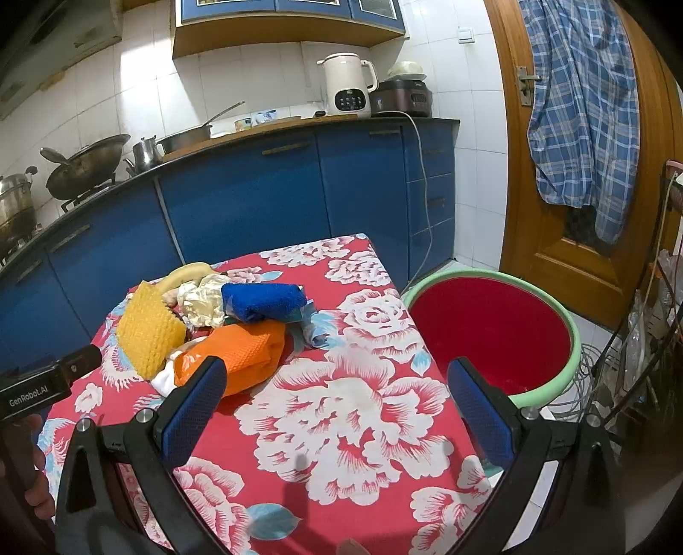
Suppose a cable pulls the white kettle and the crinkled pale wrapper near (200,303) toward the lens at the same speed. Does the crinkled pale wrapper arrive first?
yes
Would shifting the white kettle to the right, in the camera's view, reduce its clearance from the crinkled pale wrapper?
no
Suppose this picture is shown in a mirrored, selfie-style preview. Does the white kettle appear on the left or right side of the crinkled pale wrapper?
left
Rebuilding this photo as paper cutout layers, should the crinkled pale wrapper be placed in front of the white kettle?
yes
